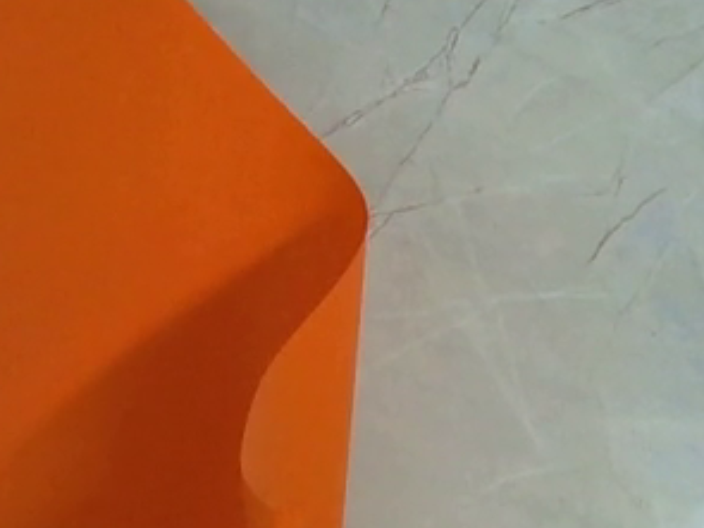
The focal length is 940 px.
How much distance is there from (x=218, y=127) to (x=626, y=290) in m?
0.069

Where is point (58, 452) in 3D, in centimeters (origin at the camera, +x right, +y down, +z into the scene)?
(-4.2, 2.7, 12.9)

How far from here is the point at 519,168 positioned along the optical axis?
15.6 centimetres

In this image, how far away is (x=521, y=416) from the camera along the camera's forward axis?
0.144m

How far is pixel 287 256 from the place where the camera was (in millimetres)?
143

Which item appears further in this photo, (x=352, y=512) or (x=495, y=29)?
(x=495, y=29)

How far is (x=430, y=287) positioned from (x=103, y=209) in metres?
0.052

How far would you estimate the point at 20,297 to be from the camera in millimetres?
134

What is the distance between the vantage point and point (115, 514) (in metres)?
0.128

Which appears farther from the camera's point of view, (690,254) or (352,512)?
(690,254)

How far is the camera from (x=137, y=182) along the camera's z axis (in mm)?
142

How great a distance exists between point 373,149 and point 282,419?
46mm

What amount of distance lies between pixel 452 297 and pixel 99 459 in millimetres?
59

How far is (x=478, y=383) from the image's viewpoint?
0.144 m

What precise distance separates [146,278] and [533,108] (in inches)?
2.74

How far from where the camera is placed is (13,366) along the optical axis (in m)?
0.131

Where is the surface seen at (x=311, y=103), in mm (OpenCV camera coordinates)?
(-7, -26, 153)

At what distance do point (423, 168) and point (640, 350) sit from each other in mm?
44

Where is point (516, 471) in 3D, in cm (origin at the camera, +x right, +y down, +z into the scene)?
(2.4, 3.1, 14.1)

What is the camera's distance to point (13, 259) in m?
0.135
